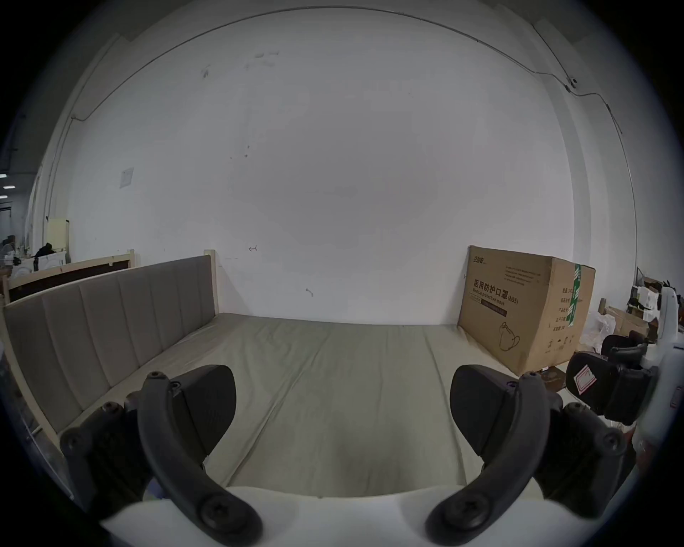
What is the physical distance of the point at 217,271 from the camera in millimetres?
1079

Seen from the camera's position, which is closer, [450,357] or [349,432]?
[349,432]

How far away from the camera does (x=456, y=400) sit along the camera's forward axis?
0.073m

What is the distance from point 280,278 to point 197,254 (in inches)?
22.83

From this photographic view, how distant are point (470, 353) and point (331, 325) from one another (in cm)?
72.7

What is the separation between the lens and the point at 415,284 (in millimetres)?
1105

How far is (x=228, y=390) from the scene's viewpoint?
0.080m

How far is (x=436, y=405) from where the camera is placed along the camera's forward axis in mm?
488

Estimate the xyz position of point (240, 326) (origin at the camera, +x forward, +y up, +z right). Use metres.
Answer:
(0.955, -0.270, -0.532)

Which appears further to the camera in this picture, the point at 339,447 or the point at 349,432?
the point at 349,432

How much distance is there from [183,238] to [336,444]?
1.367 meters

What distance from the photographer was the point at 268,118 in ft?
2.987

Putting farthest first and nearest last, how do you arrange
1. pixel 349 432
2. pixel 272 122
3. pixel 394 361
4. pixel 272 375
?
pixel 272 122 → pixel 394 361 → pixel 272 375 → pixel 349 432

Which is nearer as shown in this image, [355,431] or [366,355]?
[355,431]

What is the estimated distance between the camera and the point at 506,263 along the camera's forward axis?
0.750 m

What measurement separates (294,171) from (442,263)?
3.197 feet

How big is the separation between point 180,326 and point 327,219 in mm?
907

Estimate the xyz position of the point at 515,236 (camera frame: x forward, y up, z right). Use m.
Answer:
(1.050, 0.259, 1.196)

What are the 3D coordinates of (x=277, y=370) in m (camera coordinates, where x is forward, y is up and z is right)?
(0.641, -0.339, -0.229)

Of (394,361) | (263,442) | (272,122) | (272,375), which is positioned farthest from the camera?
(272,122)

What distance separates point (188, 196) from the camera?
0.987 metres

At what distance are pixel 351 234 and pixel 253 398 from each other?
2.826 ft

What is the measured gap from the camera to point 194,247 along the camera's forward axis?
3.441 ft
